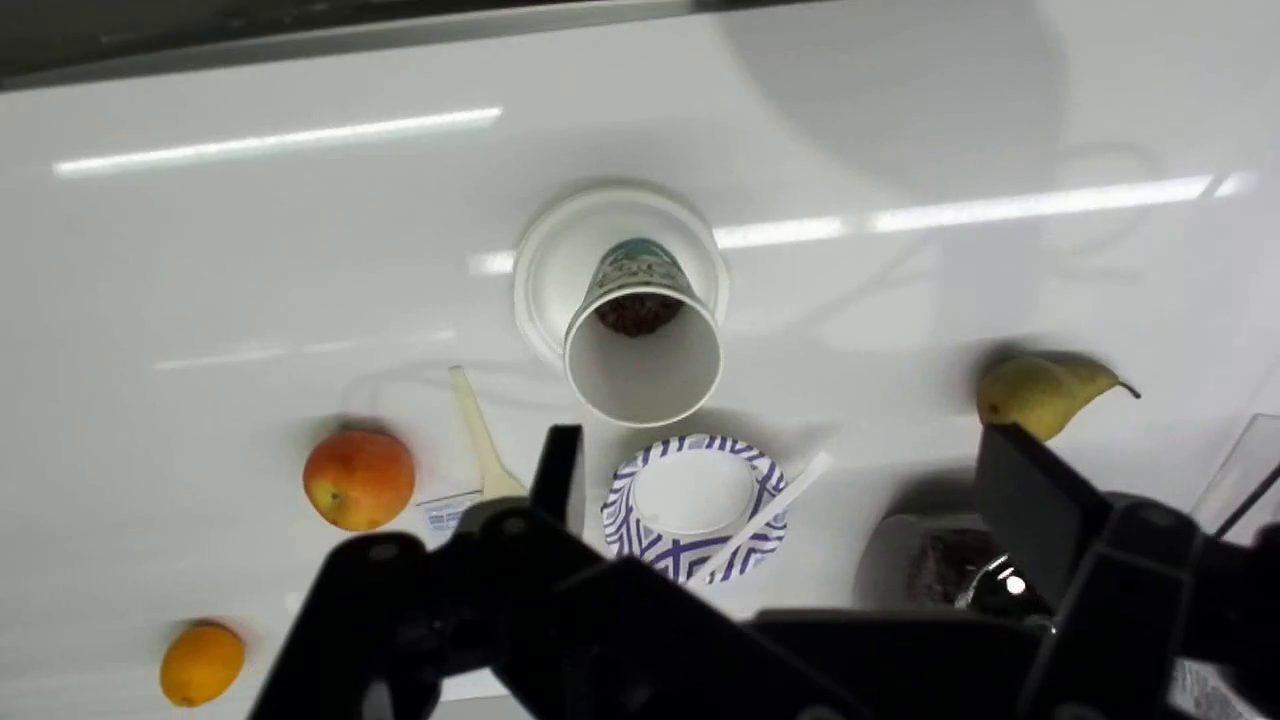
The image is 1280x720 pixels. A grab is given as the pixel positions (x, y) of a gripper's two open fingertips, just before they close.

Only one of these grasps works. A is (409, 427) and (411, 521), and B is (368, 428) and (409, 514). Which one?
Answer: B

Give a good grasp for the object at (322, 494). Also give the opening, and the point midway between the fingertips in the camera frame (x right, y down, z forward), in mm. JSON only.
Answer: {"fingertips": [[299, 479], [418, 481]], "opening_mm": 87, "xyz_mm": [-212, 86, 546]}

